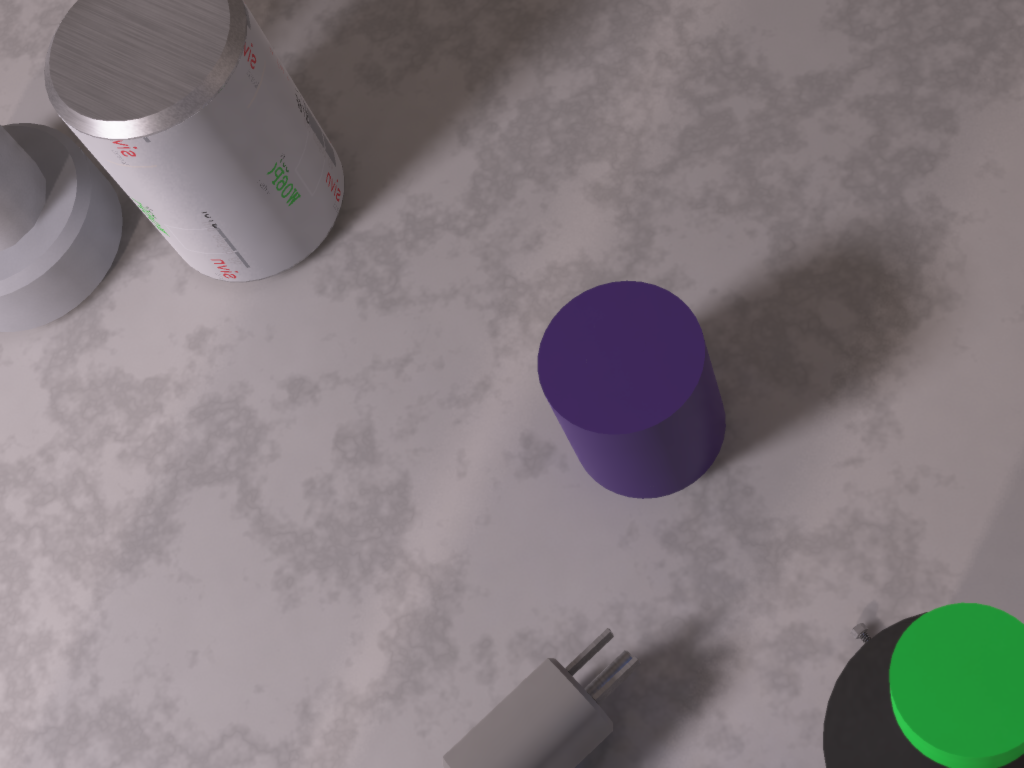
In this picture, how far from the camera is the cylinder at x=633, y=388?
496 millimeters.
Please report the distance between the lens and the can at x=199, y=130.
528 millimeters.
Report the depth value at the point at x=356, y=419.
581 millimeters.
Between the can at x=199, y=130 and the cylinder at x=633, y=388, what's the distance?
170 millimeters.
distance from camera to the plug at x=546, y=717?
479 millimeters.
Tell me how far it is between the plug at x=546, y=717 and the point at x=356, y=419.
150 millimeters.
